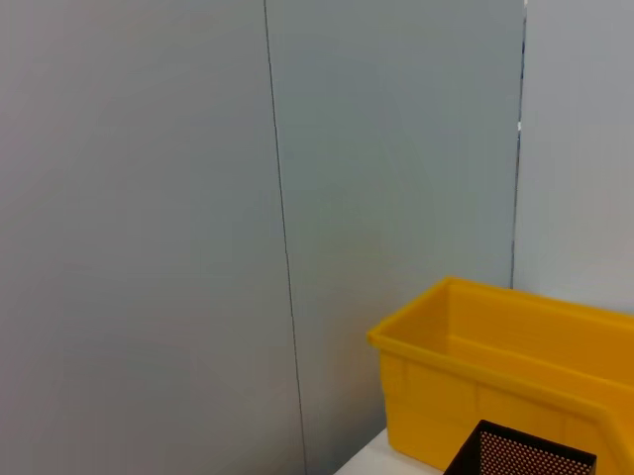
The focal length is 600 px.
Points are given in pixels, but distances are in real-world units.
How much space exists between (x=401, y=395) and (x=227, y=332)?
156mm

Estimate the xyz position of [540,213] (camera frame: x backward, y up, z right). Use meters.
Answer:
(-0.766, 0.034, 0.290)

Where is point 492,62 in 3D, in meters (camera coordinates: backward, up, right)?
(-0.667, 0.195, 0.200)

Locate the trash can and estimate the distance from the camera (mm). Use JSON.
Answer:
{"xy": [496, 386], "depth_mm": 429}

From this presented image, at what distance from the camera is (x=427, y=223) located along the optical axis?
2.072ft

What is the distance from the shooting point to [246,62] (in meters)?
0.417

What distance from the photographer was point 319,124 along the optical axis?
0.483m

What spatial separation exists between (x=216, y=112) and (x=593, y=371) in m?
0.376

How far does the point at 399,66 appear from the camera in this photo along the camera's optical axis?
0.546 m

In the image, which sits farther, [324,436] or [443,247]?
[443,247]

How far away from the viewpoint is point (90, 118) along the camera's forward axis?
344mm

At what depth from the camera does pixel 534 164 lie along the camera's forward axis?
2.461 feet

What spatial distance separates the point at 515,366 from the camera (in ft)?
1.833

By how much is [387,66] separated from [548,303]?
0.818 ft

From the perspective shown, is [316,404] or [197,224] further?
[316,404]

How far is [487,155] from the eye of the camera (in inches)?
27.65

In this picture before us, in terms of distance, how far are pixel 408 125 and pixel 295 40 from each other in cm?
16.9
